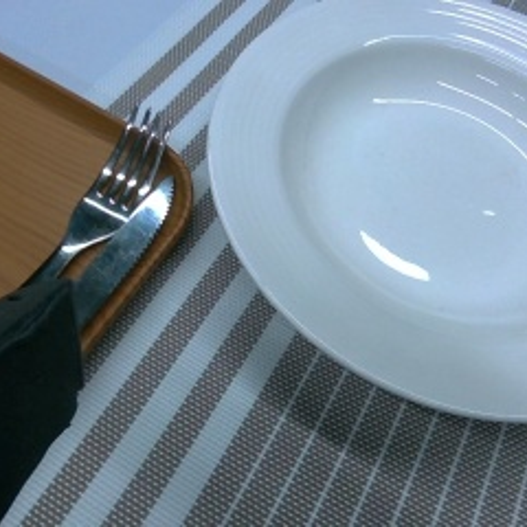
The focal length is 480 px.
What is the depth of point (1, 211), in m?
0.201
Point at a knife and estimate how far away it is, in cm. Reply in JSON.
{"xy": [110, 268], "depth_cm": 18.9}
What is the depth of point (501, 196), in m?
0.223
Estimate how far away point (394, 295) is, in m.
0.190
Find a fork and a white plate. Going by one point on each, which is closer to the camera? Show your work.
Fork: pixel (124, 183), depth ≈ 20.6 cm
White plate: pixel (449, 167), depth ≈ 22.8 cm
Depths: 20.6 < 22.8
Closer: fork
